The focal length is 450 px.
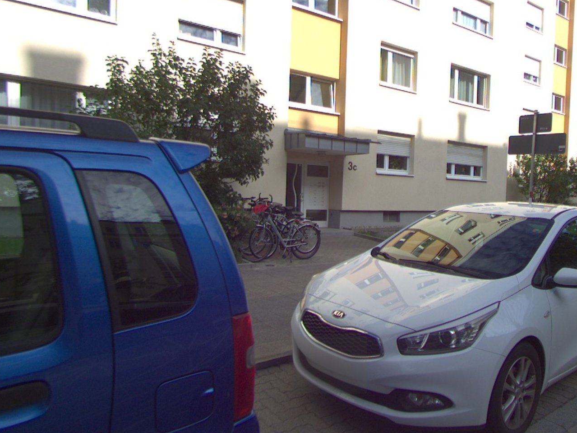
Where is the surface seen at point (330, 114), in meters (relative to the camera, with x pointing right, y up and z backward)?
(1.35, 3.02, -13.60)

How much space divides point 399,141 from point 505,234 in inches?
394

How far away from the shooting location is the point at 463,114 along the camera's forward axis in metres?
16.3

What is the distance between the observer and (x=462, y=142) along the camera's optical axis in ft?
54.6

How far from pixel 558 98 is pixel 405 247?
2775 centimetres

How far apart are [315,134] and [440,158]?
6.40 m

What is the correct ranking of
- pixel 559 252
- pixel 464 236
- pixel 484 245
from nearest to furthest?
pixel 559 252, pixel 484 245, pixel 464 236

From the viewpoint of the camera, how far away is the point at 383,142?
1456 cm

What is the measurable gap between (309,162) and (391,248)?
32.3 feet

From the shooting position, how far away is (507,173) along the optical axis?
17.9 metres

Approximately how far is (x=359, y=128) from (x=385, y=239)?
32.9 feet

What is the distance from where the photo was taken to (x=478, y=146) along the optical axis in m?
17.2

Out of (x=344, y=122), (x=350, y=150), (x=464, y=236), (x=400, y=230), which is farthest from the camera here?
(x=344, y=122)

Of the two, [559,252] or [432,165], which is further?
[432,165]

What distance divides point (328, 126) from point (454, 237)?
9110 millimetres

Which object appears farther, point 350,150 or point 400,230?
point 350,150

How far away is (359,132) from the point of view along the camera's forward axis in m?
13.8

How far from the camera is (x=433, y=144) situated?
15.5m

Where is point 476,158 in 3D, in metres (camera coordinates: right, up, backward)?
(7.46, 2.20, -17.07)

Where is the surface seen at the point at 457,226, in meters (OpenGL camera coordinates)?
(1.88, -0.11, -4.80)

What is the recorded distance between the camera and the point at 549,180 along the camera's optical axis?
20528 mm

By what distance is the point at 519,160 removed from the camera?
21.2 metres

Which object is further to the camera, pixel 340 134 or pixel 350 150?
pixel 340 134
